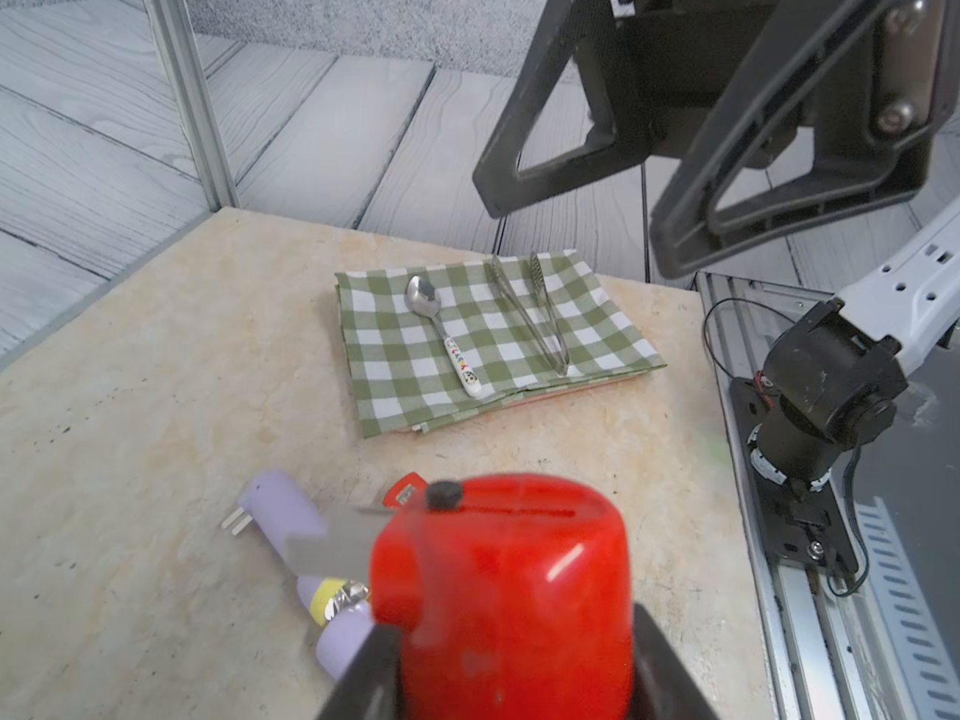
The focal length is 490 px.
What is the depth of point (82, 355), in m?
0.476
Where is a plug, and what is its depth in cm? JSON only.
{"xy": [331, 540], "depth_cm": 33.1}
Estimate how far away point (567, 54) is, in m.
0.157
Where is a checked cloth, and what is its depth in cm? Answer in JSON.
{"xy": [388, 387], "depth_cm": 46.1}
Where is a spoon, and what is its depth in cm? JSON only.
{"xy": [441, 326], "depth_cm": 52.5}
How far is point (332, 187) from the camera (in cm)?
72.7
